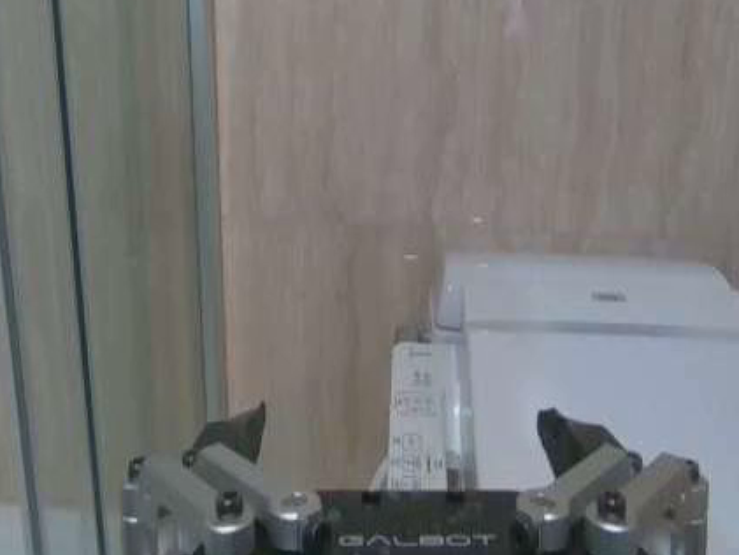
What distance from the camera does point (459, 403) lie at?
0.67 metres

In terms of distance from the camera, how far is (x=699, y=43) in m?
0.87

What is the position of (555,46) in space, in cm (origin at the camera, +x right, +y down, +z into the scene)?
(29.8, -27.9, 89.8)

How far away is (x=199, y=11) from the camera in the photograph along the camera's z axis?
871 millimetres

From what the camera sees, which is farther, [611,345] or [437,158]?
[437,158]

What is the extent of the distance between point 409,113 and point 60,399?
1.972 feet

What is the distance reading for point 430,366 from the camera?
2.373 feet

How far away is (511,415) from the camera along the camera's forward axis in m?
0.61

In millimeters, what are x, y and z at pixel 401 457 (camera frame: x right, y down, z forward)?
(32, 139, 596)

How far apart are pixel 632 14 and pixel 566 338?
1.513 ft

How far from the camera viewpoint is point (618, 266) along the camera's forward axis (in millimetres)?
823

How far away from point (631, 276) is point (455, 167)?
0.995 feet

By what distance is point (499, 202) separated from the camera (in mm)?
948

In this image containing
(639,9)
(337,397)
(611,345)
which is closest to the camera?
(611,345)

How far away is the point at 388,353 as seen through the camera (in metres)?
1.00

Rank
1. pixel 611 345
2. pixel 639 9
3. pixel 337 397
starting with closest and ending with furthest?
1. pixel 611 345
2. pixel 639 9
3. pixel 337 397

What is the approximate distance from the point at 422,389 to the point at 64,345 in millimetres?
379

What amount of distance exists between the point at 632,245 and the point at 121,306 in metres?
0.78

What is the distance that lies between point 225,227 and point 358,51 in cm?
31.6

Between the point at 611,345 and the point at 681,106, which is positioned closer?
the point at 611,345

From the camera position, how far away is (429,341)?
0.78 meters

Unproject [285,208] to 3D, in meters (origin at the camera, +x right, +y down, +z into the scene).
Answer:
(-0.144, -0.090, 0.967)
